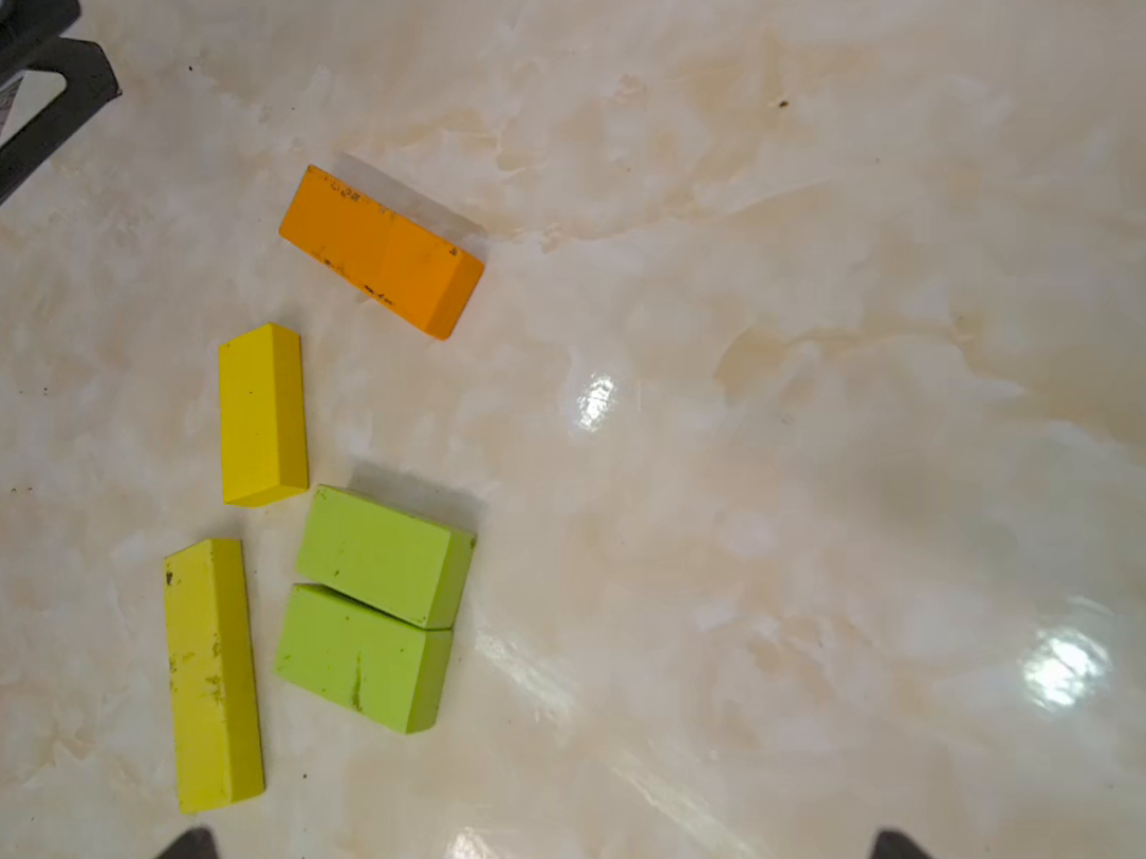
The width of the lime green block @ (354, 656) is 1.2 inches.
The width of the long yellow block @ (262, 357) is 1.3 inches.
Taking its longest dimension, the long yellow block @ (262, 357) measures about 2.5 inches.
